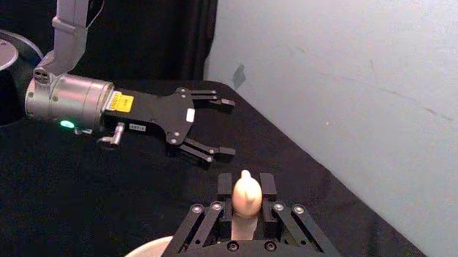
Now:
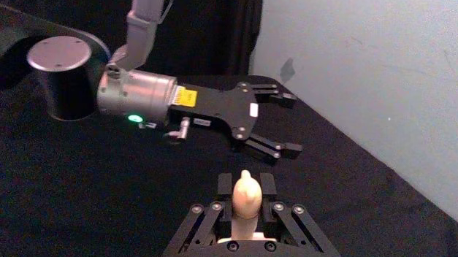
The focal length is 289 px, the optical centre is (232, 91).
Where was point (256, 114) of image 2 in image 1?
[192, 120]
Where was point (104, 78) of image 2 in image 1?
[32, 82]
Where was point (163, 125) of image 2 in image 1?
[98, 131]
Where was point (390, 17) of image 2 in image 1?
[327, 28]
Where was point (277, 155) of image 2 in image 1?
[210, 159]
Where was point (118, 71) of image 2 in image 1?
[47, 75]
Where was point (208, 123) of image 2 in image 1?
[143, 128]
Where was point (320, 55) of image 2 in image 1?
[268, 62]
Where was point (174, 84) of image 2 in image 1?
[110, 89]
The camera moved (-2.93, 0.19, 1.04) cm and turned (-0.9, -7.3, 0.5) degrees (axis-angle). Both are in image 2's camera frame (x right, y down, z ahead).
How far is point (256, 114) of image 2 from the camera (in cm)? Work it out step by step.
Match in image 1: (192, 120)
Lens distortion: small
Without the rotation = (192, 120) rotated by (0.9, 7.3, -0.5) degrees = (229, 115)
Shift in x = 229 - 256 = -27 px
Pixels from centre = 229 - 232 = -3 px
Depth = (focal length · move right - pixels from centre · move ahead) / shift = (289 · (-2.93) - (-3) · 1.04) / (-27) = (-846.77 - (-3.12)) / (-27) = -843.65 / (-27) = 31.2 cm
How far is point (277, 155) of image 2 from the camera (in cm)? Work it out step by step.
Match in image 1: (210, 159)
Lens distortion: small
Without the rotation = (210, 159) rotated by (0.9, 7.3, -0.5) degrees = (247, 154)
Shift in x = 247 - 277 = -30 px
Pixels from centre = 247 - 232 = 15 px
Depth = (focal length · move right - pixels from centre · move ahead) / shift = (289 · (-2.93) - 15 · 1.04) / (-30) = (-846.77 - 15.6) / (-30) = -862.37 / (-30) = 28.7 cm
